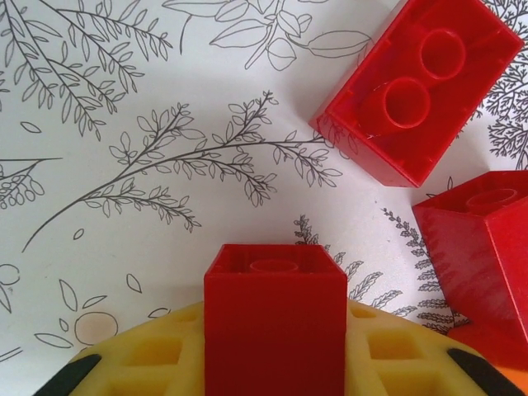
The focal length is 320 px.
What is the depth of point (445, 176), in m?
0.11
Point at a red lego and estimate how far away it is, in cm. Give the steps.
Position in the image: (394, 115)
Opposite edges: (373, 47), (467, 119)
Apparent span = sqrt((467 - 373)^2 + (119 - 47)^2) = 118 px
Actual span ≈ 3.0 cm
Distance = focal length * actual span / apparent span = 320 * 3.0 / 118 = 8.1 cm
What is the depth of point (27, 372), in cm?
9.7
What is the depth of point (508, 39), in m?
0.08
